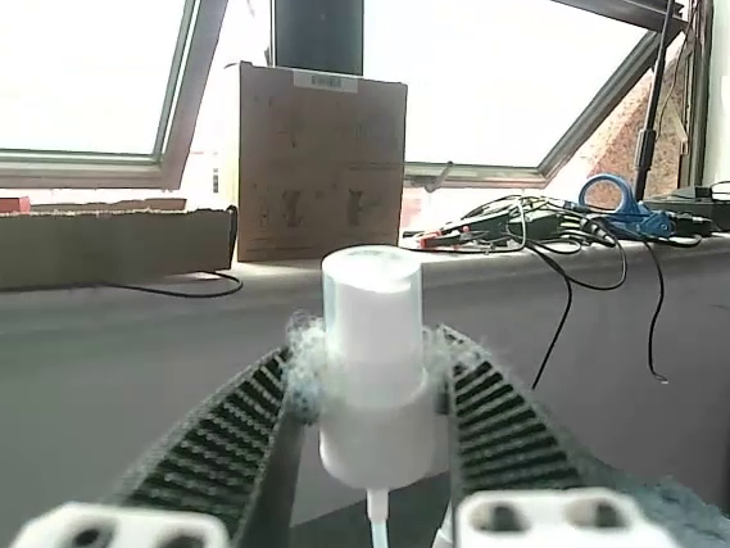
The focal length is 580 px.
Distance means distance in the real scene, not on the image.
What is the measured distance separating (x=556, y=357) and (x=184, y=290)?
0.514 metres

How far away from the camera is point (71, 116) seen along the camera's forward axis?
2.684 ft

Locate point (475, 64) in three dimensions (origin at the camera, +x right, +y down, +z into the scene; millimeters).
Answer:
(210, -399, 1105)

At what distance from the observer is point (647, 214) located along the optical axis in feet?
2.867

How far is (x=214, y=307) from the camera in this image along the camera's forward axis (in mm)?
488

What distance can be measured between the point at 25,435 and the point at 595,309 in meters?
0.681

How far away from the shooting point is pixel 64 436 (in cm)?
44.1

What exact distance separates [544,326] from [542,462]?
68.7cm

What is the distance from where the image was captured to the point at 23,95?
768 mm

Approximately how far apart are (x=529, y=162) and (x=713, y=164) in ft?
1.252

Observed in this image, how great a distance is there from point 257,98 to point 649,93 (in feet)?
3.364

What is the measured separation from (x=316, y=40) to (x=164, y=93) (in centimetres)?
34.5

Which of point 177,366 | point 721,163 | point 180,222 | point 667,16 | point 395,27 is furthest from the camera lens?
point 721,163

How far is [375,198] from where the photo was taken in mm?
598

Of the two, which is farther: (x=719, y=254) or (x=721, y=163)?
(x=721, y=163)

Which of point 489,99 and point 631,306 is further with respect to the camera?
point 489,99

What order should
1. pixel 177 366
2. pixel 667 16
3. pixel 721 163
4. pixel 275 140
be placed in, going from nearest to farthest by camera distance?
pixel 177 366, pixel 275 140, pixel 667 16, pixel 721 163

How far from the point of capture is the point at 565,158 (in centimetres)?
140.3

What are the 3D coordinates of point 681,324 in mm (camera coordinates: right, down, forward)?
(497, 78, 929)

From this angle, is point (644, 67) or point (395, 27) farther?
point (644, 67)

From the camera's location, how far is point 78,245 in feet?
1.326

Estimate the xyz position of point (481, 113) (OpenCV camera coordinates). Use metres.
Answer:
(0.243, -0.335, 1.209)

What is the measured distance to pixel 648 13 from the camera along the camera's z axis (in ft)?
3.675
